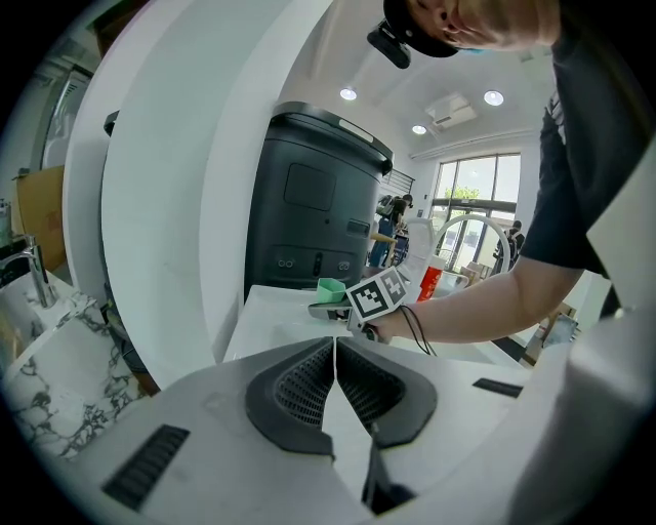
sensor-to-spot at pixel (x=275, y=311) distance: 34 cm
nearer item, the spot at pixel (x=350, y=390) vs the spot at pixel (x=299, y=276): the spot at pixel (x=350, y=390)
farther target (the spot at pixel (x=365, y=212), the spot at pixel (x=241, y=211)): the spot at pixel (x=365, y=212)
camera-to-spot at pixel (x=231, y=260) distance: 29 cm
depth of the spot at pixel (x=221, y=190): 18 cm
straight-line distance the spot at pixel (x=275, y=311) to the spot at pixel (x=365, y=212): 47 cm
